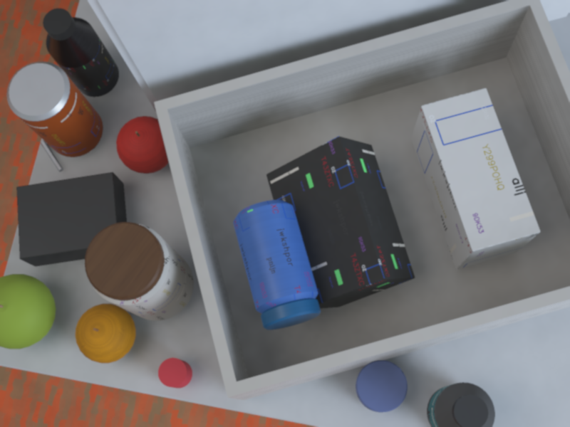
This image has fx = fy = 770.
Prompt: quick check: the bottle at pixel <80, 53> or the jar at pixel <138, 271> closer to cam?
Response: The jar, by the look of it.

Prompt: I'm wondering how far the jar at pixel <138, 271> is from the can at pixel <55, 109>. I need it in inches. No need to be exact.
Response: Straight line: 8 in.

Prompt: Where along the depth axis is the spot at pixel <175, 262>, counting from the camera? I need it in inches. No need to be exact.
Response: Roughly 30 in.

